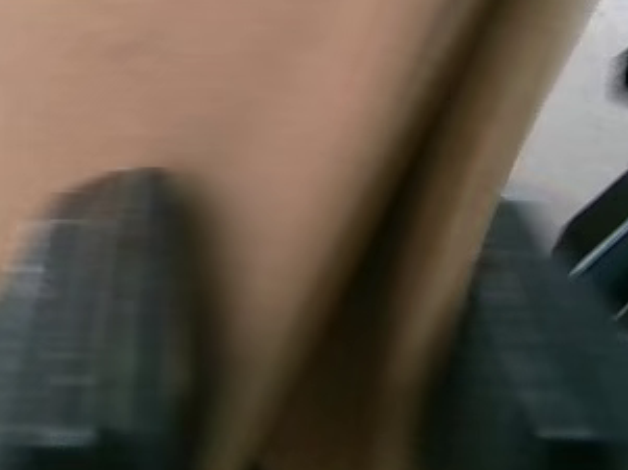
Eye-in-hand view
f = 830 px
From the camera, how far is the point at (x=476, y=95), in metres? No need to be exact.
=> 0.07
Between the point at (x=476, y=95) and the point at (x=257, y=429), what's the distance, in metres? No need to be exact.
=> 0.04
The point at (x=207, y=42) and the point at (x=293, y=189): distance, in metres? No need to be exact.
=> 0.02
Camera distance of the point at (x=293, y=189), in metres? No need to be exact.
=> 0.07
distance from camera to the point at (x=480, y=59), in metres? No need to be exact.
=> 0.07
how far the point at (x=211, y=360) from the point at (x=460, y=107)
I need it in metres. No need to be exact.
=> 0.03
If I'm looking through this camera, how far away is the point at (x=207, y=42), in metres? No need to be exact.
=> 0.08
